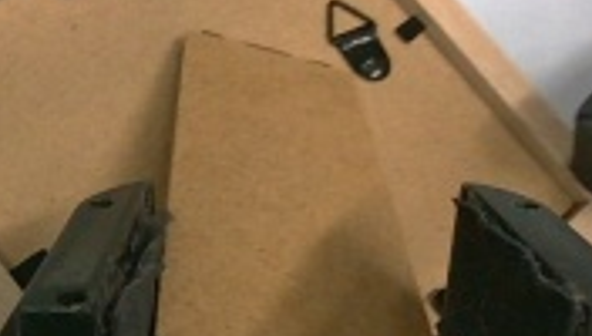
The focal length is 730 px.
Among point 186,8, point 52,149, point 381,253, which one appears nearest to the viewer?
point 381,253

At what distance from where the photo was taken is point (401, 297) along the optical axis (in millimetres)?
98

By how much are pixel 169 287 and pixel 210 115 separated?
0.035 metres

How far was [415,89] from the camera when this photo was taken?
158 millimetres

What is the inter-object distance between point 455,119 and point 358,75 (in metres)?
0.023

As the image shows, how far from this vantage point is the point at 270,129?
11.7 cm

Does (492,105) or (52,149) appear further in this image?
(492,105)

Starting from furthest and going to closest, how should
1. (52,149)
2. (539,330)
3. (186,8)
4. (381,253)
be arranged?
1. (186,8)
2. (52,149)
3. (381,253)
4. (539,330)

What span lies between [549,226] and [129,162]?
0.245 feet

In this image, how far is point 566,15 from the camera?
0.728ft

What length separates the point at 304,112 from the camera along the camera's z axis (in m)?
0.123

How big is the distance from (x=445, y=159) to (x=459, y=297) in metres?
0.061

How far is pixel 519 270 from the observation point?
0.082 m

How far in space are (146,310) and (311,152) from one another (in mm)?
42

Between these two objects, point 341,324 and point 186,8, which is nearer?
point 341,324

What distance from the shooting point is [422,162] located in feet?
0.497

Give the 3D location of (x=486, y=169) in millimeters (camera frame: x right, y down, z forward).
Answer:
(39, 1, 156)

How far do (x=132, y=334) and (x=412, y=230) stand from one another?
0.076 m

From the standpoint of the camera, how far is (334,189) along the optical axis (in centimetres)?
10.9

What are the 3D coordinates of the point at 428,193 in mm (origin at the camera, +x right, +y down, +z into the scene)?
(26, 5, 150)

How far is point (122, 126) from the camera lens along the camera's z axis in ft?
0.439

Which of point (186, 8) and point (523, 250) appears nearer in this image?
point (523, 250)

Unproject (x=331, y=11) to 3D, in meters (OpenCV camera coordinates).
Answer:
(0.007, -0.033, 0.159)
